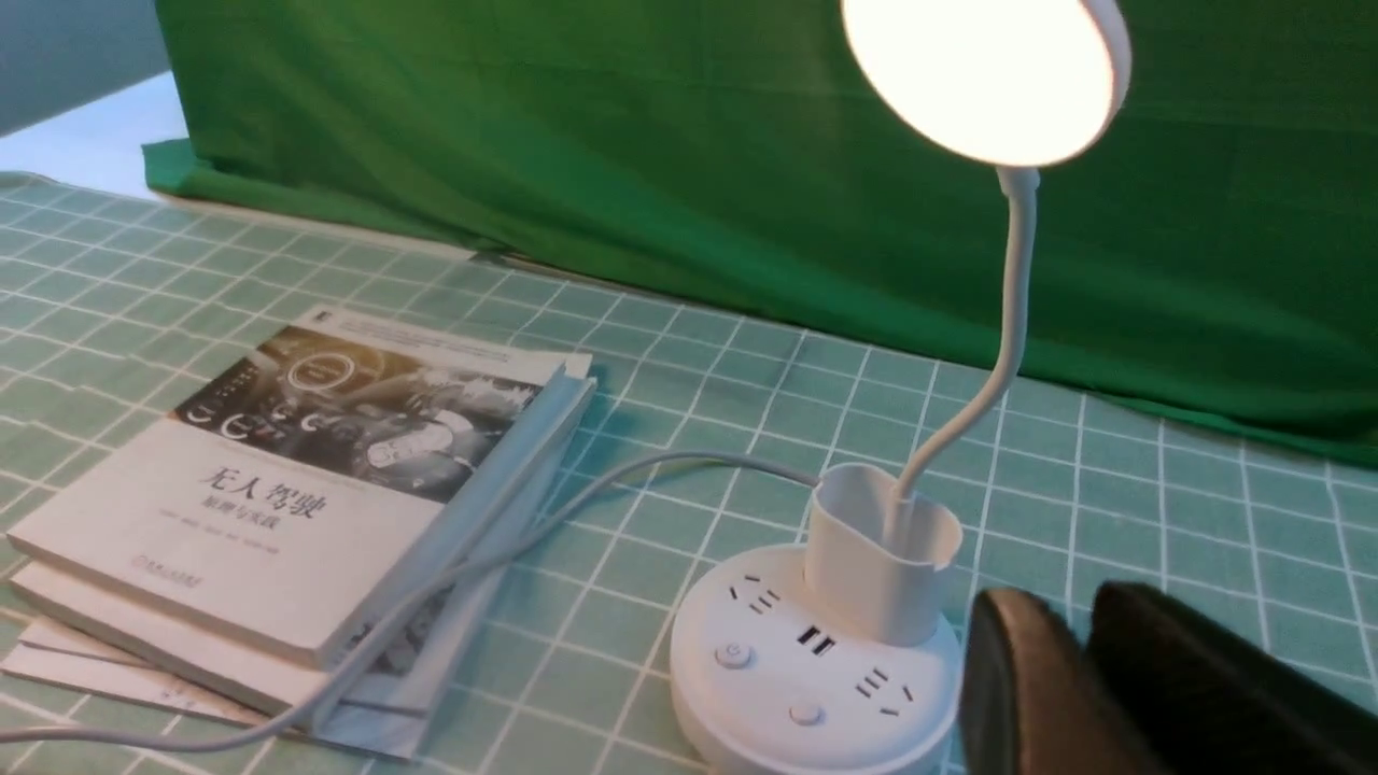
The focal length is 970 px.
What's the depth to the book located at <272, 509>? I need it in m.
Maybe 0.502 m.
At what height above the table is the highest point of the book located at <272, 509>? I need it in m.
It reaches 0.038 m.
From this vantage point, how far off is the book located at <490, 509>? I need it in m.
Maybe 0.522 m.
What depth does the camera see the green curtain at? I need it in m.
It's roughly 0.583 m from the lens.
